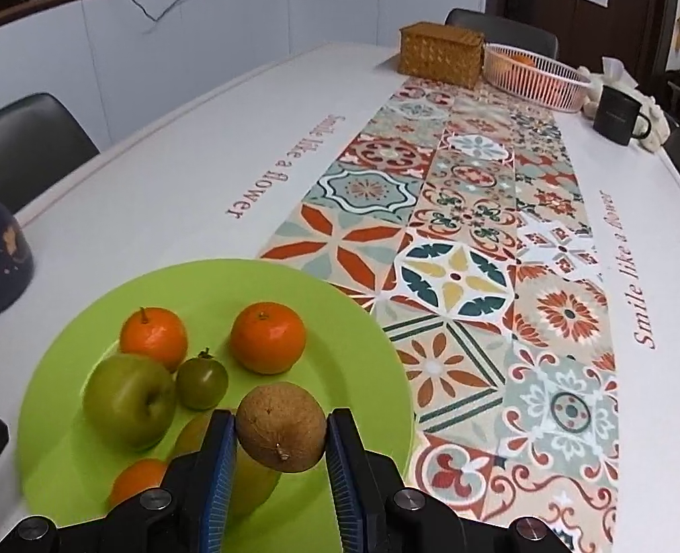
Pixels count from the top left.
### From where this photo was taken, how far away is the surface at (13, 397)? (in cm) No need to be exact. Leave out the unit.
20

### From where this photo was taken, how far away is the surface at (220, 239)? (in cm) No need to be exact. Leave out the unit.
33

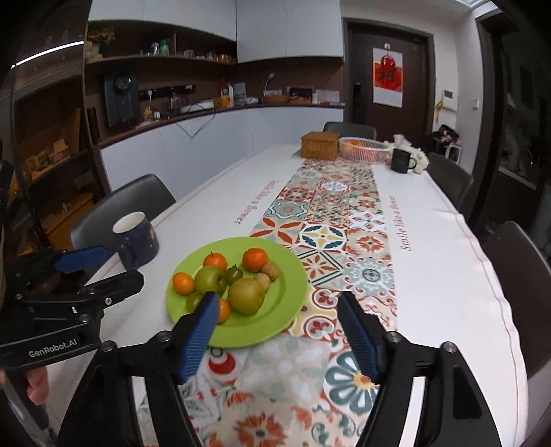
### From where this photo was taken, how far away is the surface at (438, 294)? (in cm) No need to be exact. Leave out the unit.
28

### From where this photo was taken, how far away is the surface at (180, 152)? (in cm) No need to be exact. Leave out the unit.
113

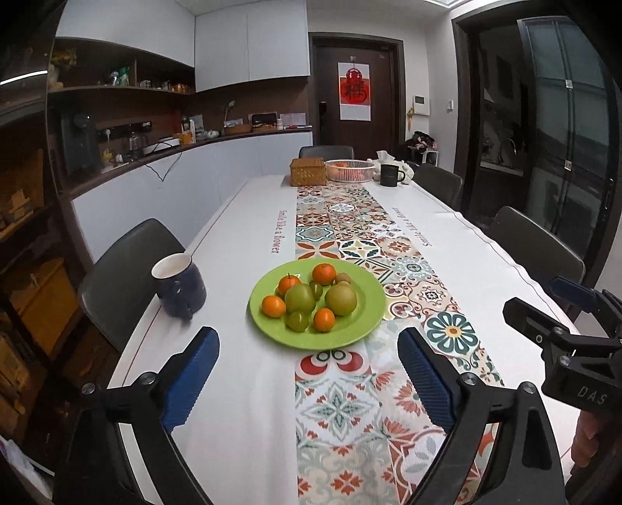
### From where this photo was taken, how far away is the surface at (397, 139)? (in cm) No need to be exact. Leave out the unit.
214

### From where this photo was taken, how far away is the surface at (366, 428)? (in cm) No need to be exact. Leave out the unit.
22

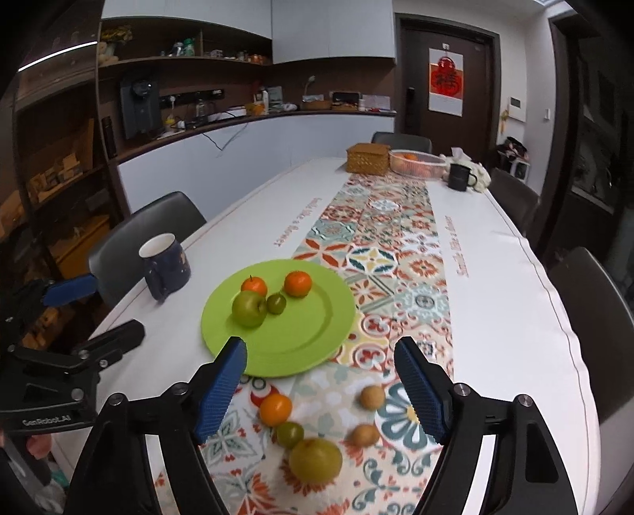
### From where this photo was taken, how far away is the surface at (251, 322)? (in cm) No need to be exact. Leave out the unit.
31

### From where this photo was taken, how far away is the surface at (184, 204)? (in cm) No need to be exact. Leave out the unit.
59

